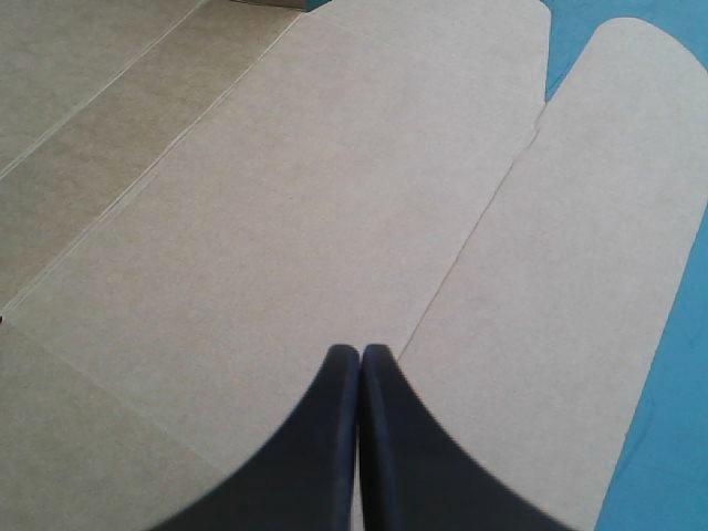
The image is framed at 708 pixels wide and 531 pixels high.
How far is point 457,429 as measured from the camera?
0.240m

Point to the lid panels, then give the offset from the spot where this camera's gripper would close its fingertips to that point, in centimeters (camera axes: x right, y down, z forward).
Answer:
[278,199], offset (-4.5, -5.6, 19.5)

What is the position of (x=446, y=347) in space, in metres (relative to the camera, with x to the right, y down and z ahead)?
(0.045, 0.052, 0.261)

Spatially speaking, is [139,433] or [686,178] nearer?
[139,433]

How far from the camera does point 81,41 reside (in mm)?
409

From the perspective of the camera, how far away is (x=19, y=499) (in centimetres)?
23.8

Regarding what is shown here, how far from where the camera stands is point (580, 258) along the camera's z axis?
281 mm

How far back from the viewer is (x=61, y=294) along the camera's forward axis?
29.3cm

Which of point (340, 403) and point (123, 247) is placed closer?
point (340, 403)

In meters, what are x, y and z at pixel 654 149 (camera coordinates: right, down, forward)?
(0.172, -0.051, 0.315)

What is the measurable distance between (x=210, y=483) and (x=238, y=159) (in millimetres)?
183

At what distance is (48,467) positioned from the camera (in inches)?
9.64

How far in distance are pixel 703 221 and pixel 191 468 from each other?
0.915 ft

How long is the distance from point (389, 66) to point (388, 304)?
177 millimetres

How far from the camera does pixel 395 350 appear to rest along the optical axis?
0.262m

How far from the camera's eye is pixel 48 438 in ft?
0.826

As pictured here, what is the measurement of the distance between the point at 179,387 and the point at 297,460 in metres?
0.204

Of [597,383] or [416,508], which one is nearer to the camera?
[416,508]
